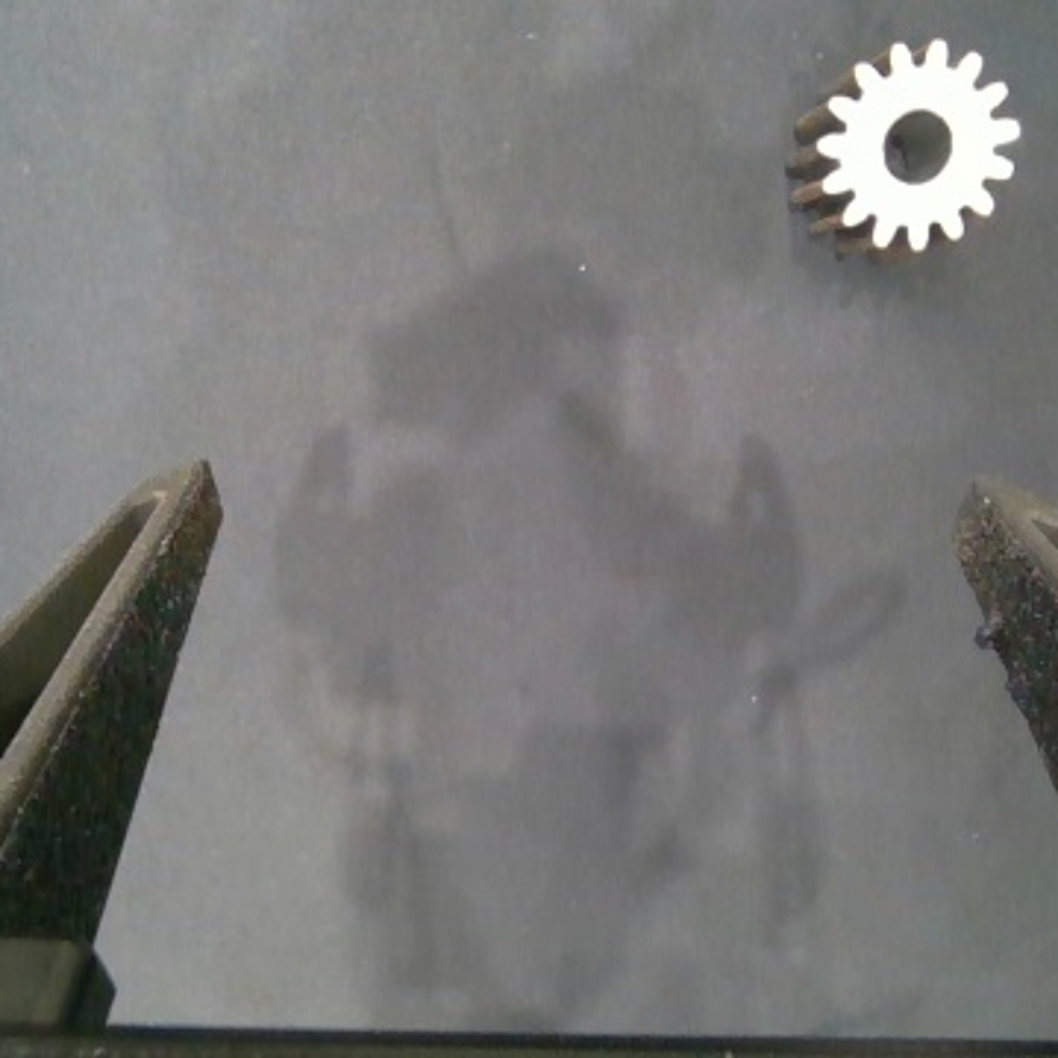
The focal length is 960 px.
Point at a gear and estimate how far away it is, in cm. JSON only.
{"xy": [903, 136], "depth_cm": 21.3}
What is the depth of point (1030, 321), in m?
0.233
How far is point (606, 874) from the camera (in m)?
0.268
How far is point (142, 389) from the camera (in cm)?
23.6
